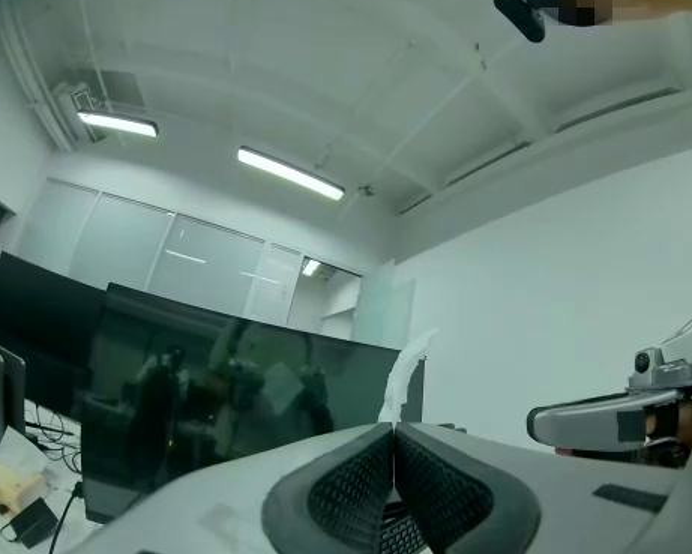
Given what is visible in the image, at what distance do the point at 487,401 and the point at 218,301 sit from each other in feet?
9.282

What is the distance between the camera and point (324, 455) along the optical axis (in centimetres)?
6.8

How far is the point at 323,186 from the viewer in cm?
247.1

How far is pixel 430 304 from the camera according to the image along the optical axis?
7.178 feet

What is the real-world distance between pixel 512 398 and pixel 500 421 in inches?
6.83

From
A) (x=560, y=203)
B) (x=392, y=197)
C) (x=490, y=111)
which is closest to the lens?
(x=560, y=203)

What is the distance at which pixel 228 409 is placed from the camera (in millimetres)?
289

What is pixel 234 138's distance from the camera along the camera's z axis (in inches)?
112.36

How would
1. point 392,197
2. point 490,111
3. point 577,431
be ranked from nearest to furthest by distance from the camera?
point 577,431
point 490,111
point 392,197

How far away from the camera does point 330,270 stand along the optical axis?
3.357 metres

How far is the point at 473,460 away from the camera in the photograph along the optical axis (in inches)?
2.02

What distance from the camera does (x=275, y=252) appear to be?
291.3cm

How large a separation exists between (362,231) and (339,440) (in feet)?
11.397

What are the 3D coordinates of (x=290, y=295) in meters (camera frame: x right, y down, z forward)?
(-0.708, 0.220, 2.887)

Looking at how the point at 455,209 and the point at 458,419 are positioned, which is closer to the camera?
the point at 458,419

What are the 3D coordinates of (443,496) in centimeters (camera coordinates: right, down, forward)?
(3.2, 7.7, 5.2)

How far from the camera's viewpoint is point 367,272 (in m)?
3.362

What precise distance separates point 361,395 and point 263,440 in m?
0.186

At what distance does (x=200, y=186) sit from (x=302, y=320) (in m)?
2.157

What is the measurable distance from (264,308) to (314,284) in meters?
0.794

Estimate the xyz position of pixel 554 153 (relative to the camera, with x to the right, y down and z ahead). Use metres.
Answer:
(1.772, -1.196, 1.418)

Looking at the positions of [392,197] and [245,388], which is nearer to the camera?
[245,388]

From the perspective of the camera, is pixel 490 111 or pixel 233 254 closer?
pixel 490 111
